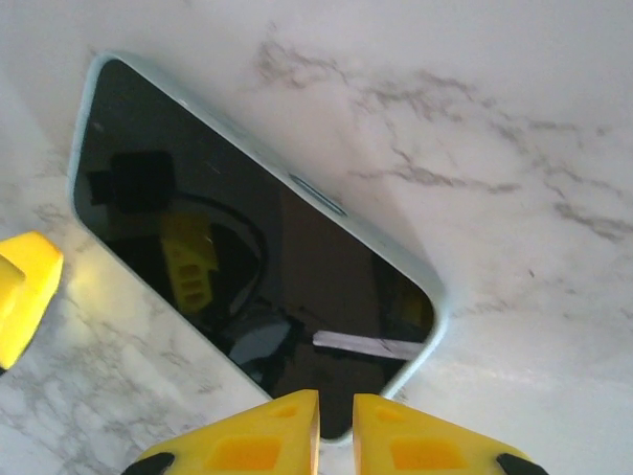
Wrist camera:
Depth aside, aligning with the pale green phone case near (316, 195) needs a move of 7 mm left and 35 mm up.
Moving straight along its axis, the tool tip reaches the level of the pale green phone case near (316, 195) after 55 mm.
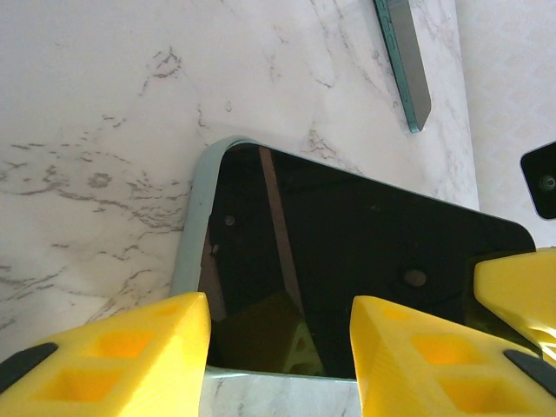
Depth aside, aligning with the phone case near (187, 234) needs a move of 28 mm left and 15 mm up.
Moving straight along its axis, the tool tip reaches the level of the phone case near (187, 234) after 16 mm.
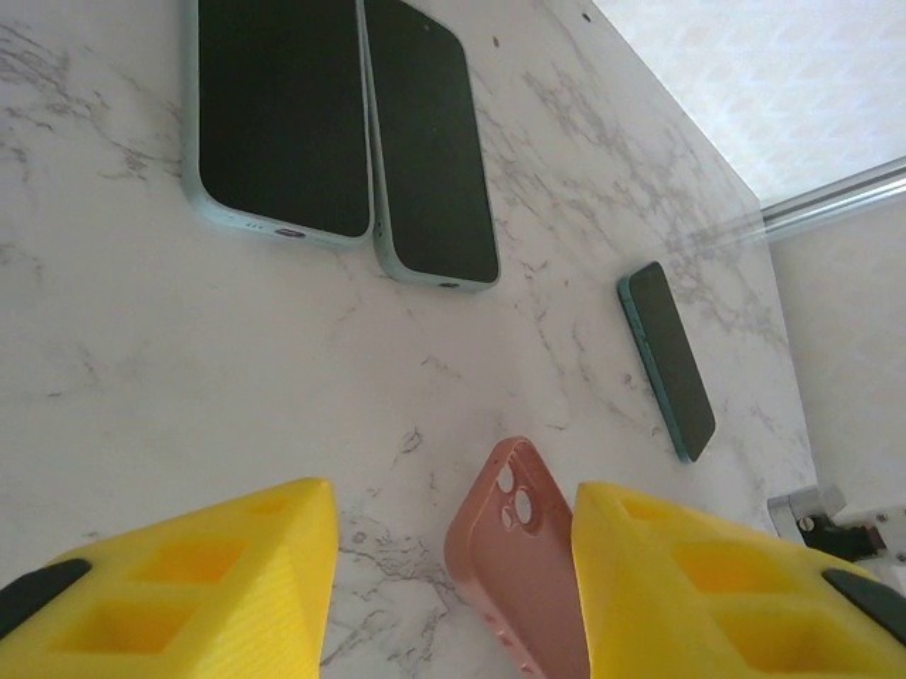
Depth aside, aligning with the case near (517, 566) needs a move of 24 mm right and 118 mm down.
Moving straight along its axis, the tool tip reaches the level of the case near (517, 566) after 81 mm.
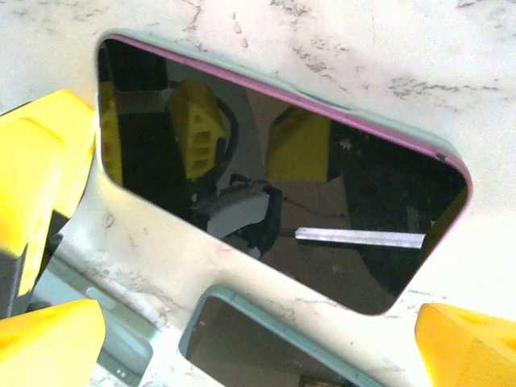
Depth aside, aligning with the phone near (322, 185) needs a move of 22 mm right and 28 mm up.
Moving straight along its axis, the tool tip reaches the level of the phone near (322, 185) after 35 mm.
